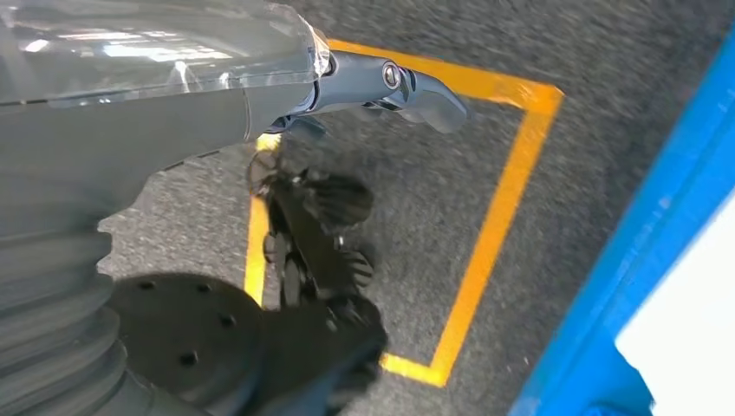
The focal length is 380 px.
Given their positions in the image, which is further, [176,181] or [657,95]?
[176,181]

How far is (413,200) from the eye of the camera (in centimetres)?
60.7

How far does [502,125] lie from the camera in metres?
0.538

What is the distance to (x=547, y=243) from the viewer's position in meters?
0.580

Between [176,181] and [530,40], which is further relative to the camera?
[176,181]

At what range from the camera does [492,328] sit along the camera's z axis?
2.140 ft

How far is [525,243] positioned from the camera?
58.7 cm

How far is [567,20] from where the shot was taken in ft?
1.563

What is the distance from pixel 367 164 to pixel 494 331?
0.365 m

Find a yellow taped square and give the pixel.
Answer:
[485, 251]

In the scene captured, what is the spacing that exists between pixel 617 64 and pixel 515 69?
125 mm

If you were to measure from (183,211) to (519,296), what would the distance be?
0.629m

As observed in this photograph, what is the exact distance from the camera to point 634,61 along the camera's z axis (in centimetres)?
47.5

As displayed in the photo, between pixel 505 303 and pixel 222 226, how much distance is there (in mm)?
529

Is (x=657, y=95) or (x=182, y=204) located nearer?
(x=657, y=95)

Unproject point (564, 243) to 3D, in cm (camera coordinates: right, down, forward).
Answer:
(30.3, 5.1, 57.4)

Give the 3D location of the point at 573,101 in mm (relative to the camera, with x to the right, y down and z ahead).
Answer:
(279, -148, 506)

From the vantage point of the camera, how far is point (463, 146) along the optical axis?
1.839ft
